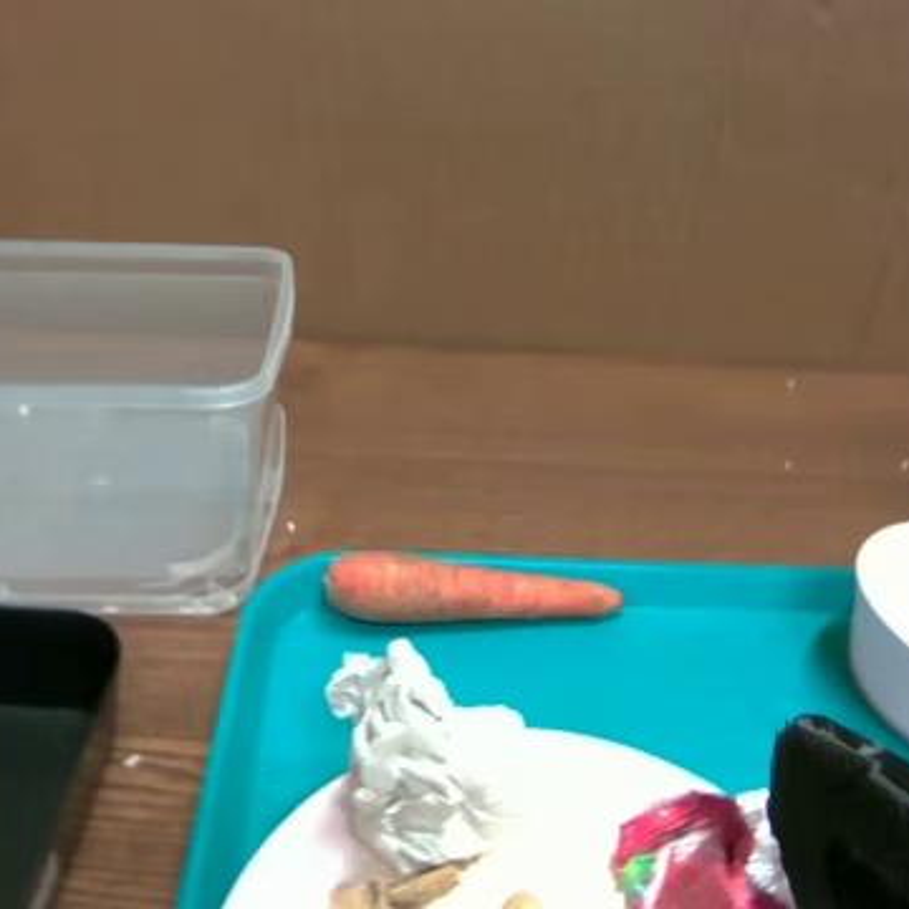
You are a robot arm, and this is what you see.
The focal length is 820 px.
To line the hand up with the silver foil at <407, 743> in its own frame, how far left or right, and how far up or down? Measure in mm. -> To center the silver foil at <407, 743> on the tool axis, the gripper moves 7 mm right and 106 mm down.
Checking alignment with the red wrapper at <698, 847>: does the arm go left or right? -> Horizontally, the red wrapper at <698, 847> is offset from the gripper to the right.
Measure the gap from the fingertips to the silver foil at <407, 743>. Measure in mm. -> The silver foil at <407, 743> is located 149 mm from the end effector's fingertips.
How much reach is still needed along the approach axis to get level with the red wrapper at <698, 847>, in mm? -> Projected onto the approach axis, the distance from the fingertips to the red wrapper at <698, 847> comes to 91 mm.
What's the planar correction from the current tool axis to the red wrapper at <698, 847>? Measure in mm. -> The in-plane displacement from the gripper axis to the red wrapper at <698, 847> amounts to 91 mm right and 132 mm down.
